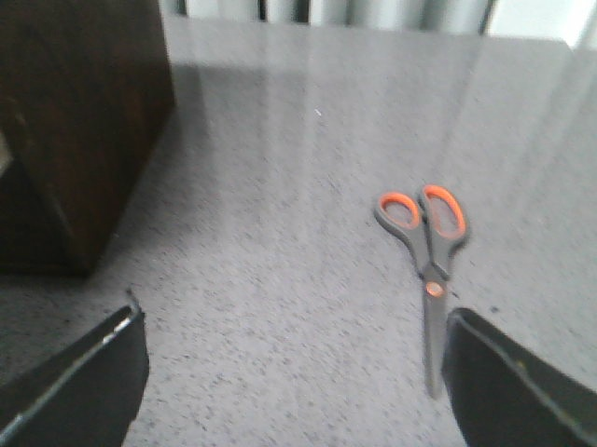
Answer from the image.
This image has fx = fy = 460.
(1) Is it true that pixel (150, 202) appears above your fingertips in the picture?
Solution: yes
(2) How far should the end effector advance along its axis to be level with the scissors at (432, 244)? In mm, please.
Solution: 235
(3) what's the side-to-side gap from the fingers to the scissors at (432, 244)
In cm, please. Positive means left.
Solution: -11
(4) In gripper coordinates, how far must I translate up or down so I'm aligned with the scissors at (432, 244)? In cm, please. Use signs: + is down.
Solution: 8
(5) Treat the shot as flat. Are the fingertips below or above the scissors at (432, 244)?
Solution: below
